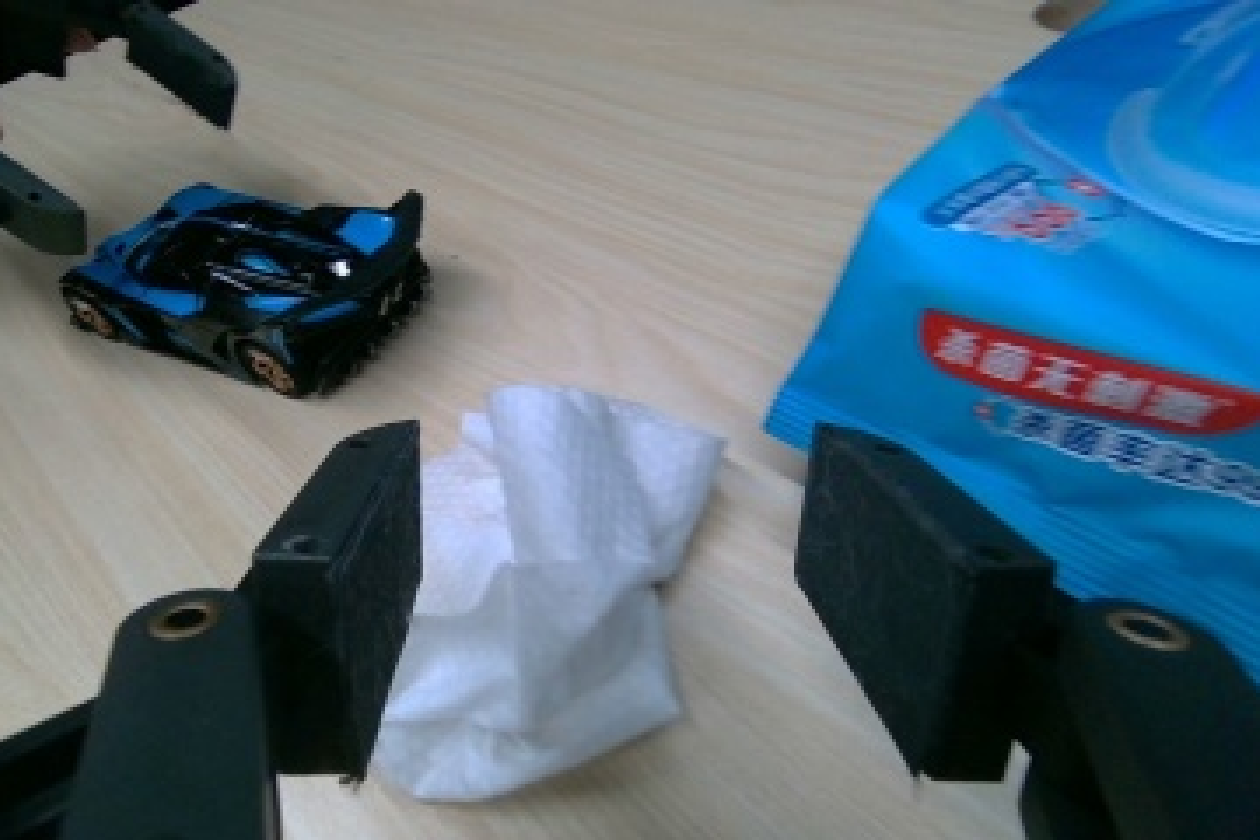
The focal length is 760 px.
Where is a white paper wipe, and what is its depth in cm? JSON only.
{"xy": [568, 495], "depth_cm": 14.2}
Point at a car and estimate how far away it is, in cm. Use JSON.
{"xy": [264, 288], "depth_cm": 22.6}
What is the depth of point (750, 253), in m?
0.241
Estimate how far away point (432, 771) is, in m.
0.144
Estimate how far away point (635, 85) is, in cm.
33.6
